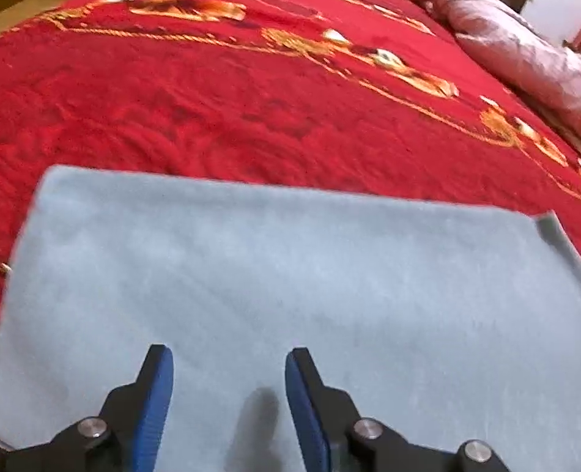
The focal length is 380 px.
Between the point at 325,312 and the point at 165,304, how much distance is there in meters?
0.068

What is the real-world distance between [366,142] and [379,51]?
287mm

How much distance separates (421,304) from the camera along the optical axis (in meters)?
0.180

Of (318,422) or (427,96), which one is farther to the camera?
(427,96)

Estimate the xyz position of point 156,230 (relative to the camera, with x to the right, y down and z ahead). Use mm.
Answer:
(-59, -3, 159)

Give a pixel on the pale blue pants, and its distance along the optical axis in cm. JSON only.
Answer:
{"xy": [303, 307], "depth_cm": 15.8}

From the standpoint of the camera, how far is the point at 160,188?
171 millimetres

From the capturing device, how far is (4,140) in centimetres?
16.8

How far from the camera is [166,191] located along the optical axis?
171 mm

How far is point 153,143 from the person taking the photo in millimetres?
199

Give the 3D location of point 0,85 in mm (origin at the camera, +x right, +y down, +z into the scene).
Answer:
(-213, -122, 205)

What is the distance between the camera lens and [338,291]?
16.8 cm

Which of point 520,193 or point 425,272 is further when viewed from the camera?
point 520,193

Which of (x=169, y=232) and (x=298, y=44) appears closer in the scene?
(x=169, y=232)

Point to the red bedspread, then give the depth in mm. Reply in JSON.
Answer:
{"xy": [180, 100], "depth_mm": 233}

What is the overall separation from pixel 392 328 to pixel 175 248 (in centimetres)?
10.5

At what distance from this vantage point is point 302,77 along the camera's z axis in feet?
1.052

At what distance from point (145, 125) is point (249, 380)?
160 mm

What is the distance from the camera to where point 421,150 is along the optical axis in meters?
0.292
